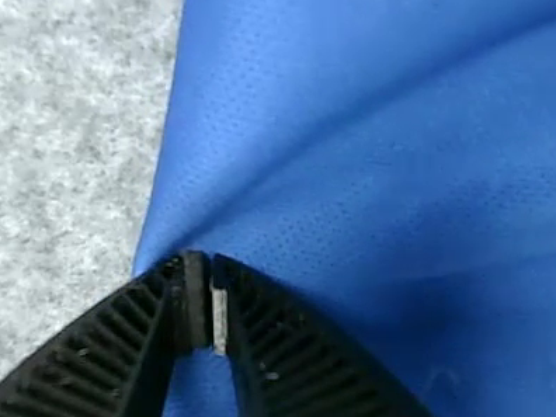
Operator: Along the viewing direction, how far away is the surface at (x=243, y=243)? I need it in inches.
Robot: Looks like 4.5 inches.
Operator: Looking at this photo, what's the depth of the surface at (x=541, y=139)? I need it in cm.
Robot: Roughly 11.4 centimeters from the viewpoint.
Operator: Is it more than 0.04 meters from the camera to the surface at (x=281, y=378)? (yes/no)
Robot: Yes.
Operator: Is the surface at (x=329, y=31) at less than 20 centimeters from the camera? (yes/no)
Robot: Yes.
